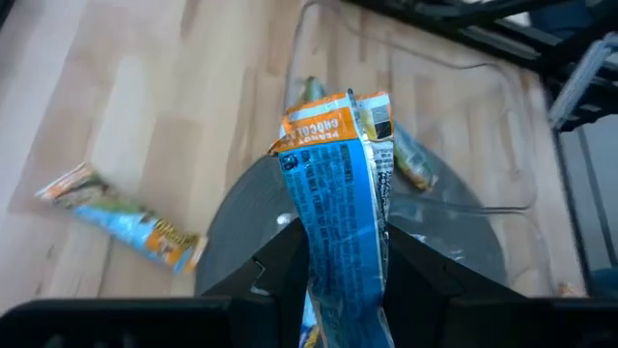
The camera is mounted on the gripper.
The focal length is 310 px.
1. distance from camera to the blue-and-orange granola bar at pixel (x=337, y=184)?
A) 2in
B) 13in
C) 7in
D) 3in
D
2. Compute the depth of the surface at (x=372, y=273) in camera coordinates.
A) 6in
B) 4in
B
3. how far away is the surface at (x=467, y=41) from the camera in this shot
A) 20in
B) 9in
A
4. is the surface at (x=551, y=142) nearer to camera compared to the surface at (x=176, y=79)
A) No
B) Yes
A
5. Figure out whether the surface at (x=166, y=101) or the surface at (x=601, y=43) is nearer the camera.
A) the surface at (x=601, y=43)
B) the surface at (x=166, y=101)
B
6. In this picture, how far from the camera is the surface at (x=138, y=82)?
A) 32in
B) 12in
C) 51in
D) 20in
B
